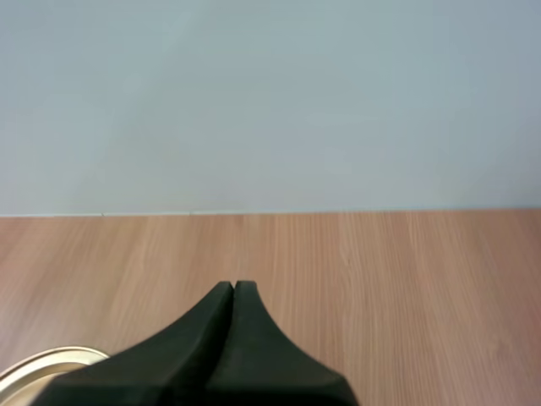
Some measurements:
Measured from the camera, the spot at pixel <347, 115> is thirty-two centimetres away.
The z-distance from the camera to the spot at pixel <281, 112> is thirty-two centimetres.
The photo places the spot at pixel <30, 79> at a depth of thirty-one centimetres.
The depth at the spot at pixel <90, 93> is thirty-two centimetres.
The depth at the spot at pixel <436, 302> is thirty-four centimetres.
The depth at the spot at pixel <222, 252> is forty-two centimetres.
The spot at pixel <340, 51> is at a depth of twenty-seven centimetres.
